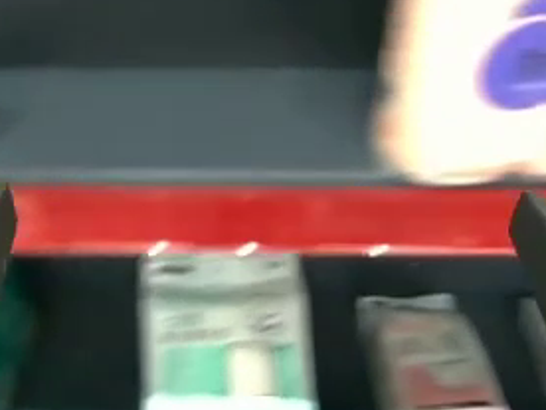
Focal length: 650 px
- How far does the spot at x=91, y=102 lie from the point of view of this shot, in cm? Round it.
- About 44 cm from the camera.
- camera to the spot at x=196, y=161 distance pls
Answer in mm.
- It's 390 mm away.
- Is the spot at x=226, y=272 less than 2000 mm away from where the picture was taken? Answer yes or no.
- Yes
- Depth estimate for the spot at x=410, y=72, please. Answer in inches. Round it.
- About 14 in.
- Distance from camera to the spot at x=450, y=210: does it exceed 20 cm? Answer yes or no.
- Yes
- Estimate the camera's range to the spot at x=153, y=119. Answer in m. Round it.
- Roughly 0.42 m from the viewpoint.
